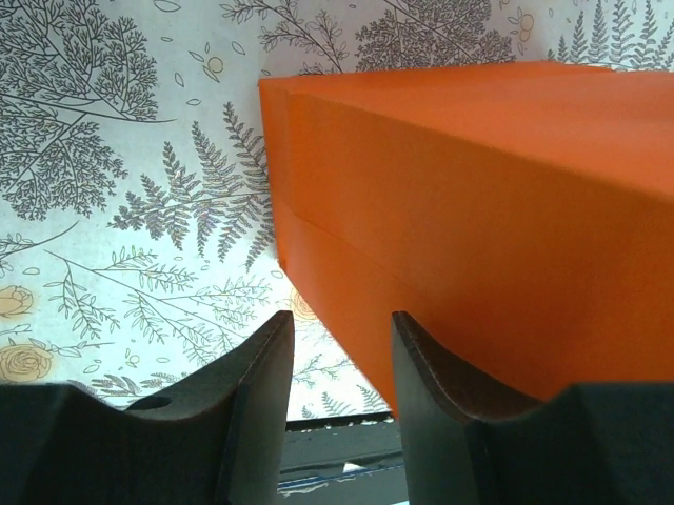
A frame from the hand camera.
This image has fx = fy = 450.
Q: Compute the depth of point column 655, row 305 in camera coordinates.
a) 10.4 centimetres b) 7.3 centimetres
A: b
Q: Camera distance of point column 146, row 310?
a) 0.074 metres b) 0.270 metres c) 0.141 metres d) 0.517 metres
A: b
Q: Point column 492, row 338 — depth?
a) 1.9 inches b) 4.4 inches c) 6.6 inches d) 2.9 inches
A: b
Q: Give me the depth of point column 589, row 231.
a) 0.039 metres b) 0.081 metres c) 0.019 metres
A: b
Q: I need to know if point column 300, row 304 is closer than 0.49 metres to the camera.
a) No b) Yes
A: b
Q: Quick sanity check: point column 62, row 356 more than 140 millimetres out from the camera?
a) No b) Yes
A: b
